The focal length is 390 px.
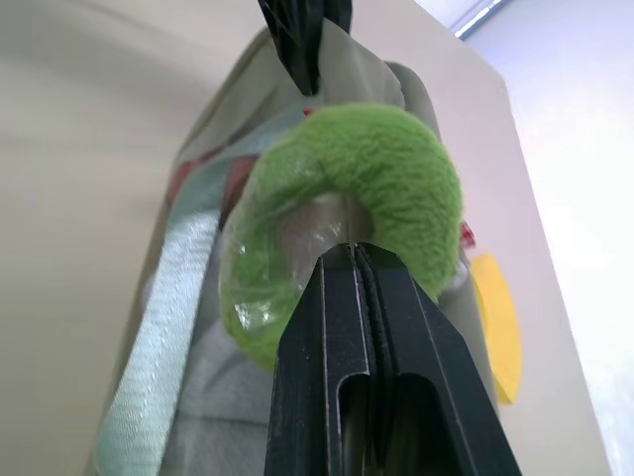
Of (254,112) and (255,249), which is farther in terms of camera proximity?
(254,112)

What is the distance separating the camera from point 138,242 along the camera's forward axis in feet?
0.722

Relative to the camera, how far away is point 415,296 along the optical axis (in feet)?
0.228

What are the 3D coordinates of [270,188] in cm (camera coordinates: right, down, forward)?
(-1.1, -1.3, 10.2)

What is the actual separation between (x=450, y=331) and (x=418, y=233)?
4.0 cm

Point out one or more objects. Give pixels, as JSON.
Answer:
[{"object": "fuzzy lime ring", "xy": [385, 169]}]

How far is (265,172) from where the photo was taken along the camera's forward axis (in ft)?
0.337

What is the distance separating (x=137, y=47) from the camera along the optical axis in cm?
27.1

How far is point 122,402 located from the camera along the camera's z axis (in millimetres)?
148

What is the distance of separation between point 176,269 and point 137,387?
49mm

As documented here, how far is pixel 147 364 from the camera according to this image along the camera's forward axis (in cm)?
15.4

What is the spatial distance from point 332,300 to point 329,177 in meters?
0.040

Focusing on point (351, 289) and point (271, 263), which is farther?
point (271, 263)

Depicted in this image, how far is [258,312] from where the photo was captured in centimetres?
10.9

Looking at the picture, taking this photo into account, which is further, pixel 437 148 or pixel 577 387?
pixel 577 387

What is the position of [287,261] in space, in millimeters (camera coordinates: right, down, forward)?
(-7, 7, 109)

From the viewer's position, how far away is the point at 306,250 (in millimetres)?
107
